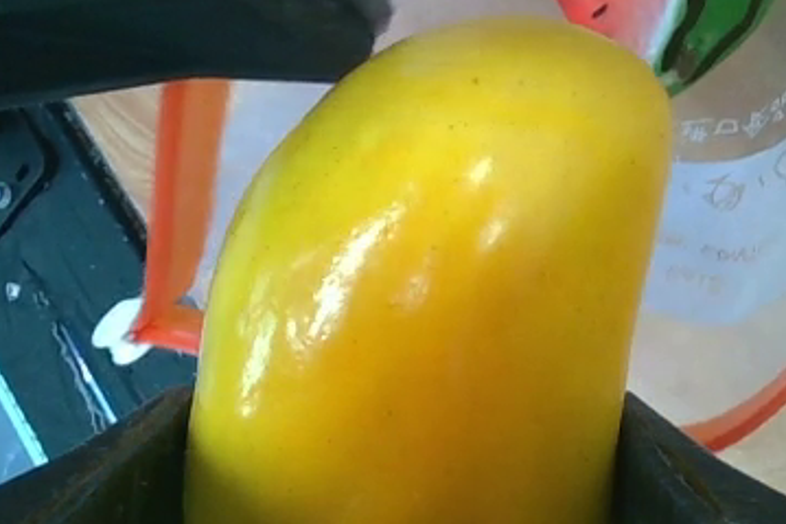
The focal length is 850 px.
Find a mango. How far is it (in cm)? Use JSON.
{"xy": [423, 305], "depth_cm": 10.3}
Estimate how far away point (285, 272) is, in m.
0.107
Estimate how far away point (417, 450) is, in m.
0.106
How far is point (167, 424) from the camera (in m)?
0.126
